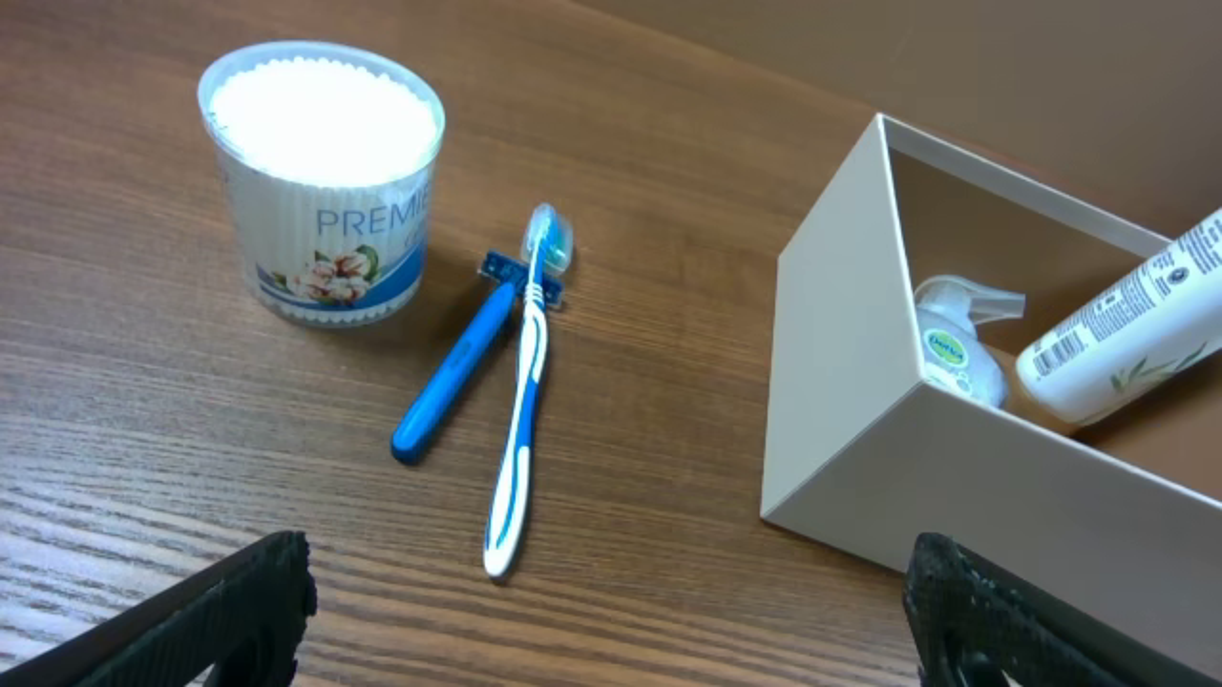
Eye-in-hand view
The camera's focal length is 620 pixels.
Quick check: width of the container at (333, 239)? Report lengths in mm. Approx. 75 mm.
